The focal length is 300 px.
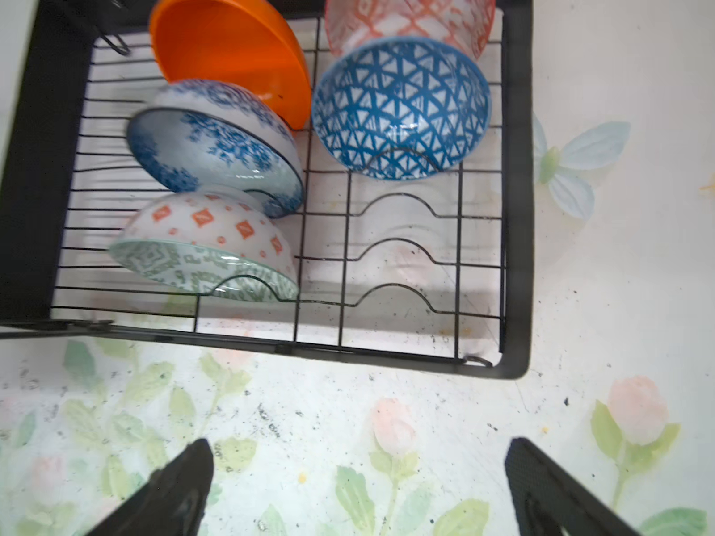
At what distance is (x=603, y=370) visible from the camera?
0.745 feet

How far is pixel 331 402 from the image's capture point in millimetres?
253

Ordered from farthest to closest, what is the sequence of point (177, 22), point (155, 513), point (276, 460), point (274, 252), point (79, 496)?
point (79, 496), point (276, 460), point (177, 22), point (274, 252), point (155, 513)

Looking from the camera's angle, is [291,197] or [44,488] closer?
[291,197]

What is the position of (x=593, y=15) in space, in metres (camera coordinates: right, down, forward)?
(0.206, -0.206, 0.273)

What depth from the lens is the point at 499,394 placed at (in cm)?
23.5

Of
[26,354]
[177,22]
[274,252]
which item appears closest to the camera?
[274,252]

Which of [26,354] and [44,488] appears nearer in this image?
[44,488]

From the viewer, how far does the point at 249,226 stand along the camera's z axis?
0.594 feet

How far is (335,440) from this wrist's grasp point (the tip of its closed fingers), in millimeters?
177

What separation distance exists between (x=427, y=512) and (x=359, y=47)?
302 millimetres

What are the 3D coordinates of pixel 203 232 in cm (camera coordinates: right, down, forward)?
(-8.3, -1.7, 16.5)

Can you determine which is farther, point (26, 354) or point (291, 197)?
point (26, 354)

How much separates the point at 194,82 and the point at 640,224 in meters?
0.335

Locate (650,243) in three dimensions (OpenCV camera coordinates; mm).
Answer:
(233, -18, 237)

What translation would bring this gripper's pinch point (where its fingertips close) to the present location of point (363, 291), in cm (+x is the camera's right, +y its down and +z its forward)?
(0.5, -3.5, 17.1)

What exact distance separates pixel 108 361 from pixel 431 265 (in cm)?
31.9

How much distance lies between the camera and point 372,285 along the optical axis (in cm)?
26.2

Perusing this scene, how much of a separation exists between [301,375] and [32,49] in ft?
1.168

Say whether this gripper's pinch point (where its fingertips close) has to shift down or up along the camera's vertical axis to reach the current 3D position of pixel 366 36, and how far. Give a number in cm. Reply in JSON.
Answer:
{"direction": "up", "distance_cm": 17.2}

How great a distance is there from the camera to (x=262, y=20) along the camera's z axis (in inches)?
7.65

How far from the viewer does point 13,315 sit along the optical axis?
0.261 m

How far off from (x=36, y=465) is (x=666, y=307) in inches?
22.59

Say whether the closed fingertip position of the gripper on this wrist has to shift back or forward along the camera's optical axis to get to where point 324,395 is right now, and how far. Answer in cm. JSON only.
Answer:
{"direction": "forward", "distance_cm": 16.3}

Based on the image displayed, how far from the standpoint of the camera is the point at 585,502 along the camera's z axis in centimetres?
6.4

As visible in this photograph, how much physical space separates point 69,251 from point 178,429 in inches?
8.20

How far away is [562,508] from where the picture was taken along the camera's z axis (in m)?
0.065
